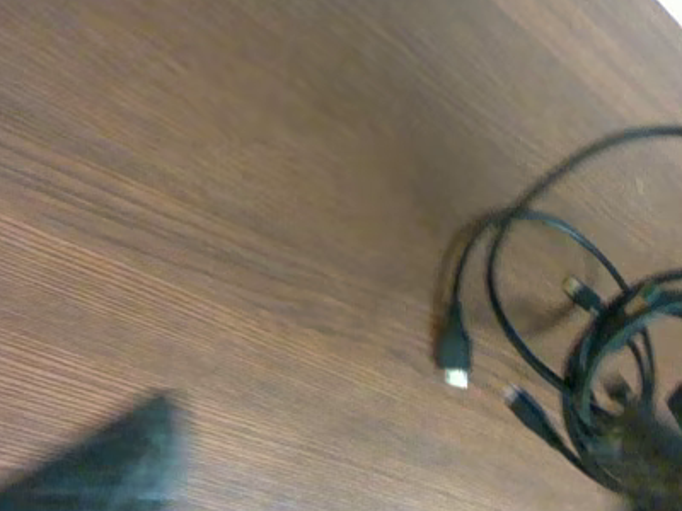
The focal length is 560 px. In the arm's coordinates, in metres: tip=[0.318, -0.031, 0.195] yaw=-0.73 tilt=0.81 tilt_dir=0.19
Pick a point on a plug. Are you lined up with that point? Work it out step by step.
Plug: at (452, 346)
Going straight down, the gripper lands at: (174, 352)
Gap right in the picture ≈ 0.169 m
Gap up in the picture ≈ 0.000 m
Picture right, in the arm's axes = (cos(yaw), sin(yaw)) = (cos(-0.73), sin(-0.73)) = (0.745, -0.667)
Picture up, in the arm's axes = (-sin(yaw), cos(yaw)) = (0.667, 0.745)
Move = gap right × picture right + gap up × picture up = 0.169 × (0.745, -0.667) + 0.000 × (0.667, 0.745) = (0.126, -0.113) m
Target = tip + move = (0.318, -0.031) + (0.126, -0.113) = (0.444, -0.144) m
Length of the move = √(0.126² + (-0.113)²) = 0.169 m
Lined up (within 0.02 m)? 0.169 ≥ 0.02, so no
